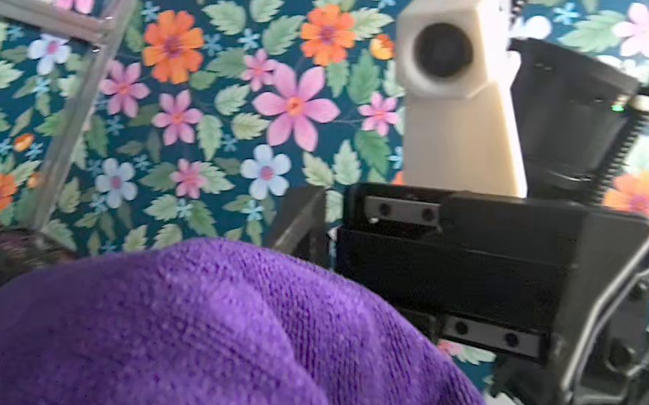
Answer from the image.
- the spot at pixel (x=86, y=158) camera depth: 0.94 meters
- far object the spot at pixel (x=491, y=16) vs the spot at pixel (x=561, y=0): the spot at pixel (x=561, y=0)
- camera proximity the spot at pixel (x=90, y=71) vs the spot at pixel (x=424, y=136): the spot at pixel (x=424, y=136)
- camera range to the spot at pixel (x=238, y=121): 0.88 meters
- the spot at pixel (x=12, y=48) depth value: 0.71 meters
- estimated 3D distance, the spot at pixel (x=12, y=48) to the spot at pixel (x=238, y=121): 0.37 meters
